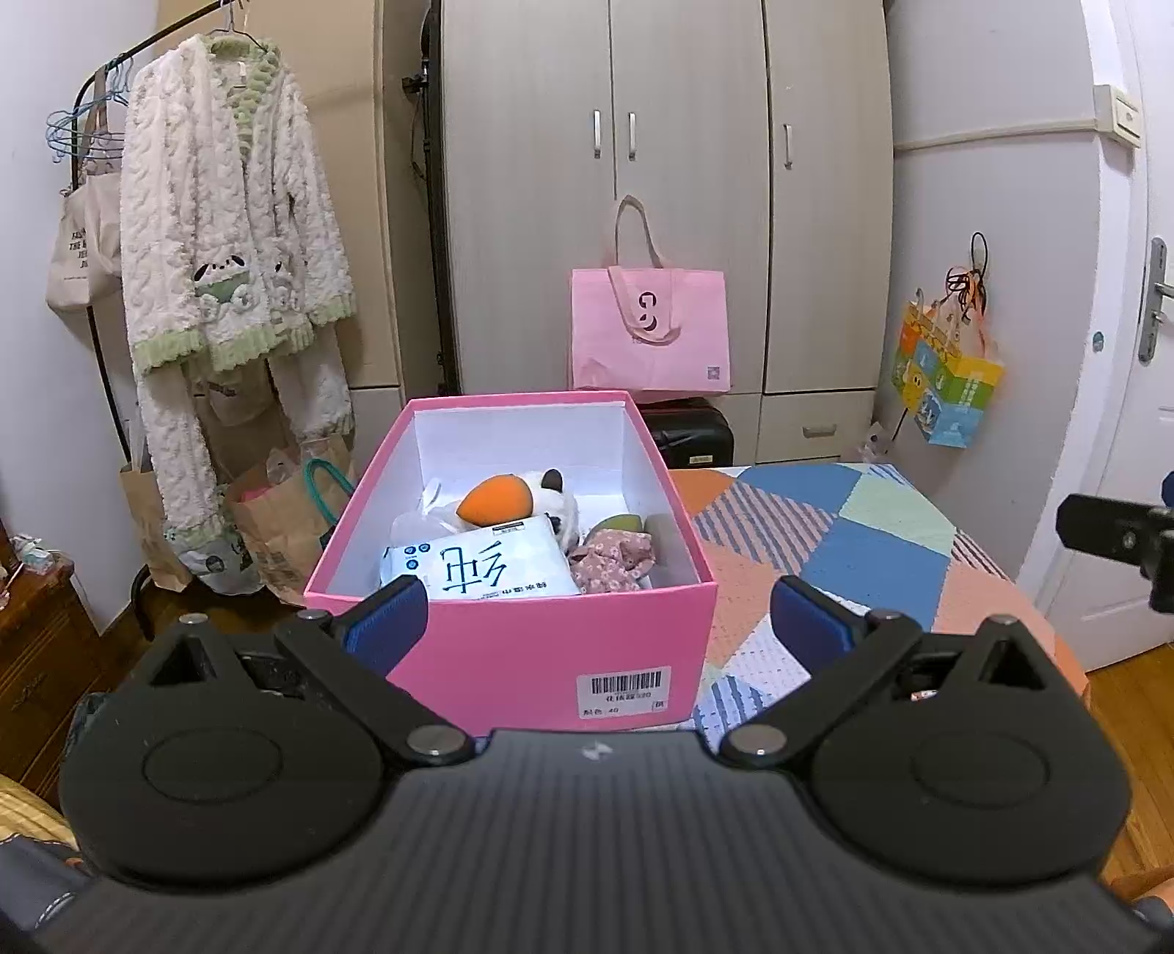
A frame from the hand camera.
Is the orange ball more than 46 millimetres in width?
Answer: no
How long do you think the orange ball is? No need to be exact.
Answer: 52 millimetres
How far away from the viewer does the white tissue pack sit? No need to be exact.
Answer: 338 millimetres
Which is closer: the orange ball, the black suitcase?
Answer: the orange ball
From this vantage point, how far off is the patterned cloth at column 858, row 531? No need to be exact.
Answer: 469 millimetres
